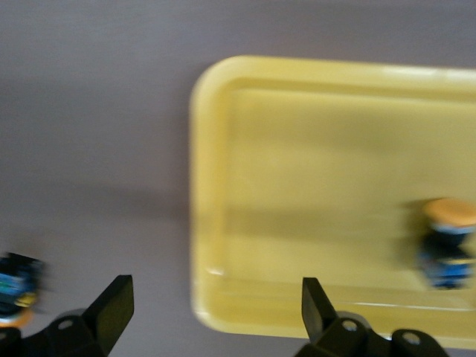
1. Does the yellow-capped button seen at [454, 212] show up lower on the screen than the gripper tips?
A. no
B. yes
A
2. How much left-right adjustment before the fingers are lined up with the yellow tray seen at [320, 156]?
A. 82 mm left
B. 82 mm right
B
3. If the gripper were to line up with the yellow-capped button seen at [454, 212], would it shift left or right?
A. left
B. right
B
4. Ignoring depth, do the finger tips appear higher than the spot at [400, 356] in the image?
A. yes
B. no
A
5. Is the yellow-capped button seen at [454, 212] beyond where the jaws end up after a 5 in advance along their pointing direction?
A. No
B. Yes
A
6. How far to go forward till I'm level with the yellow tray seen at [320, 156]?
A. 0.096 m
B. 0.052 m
A
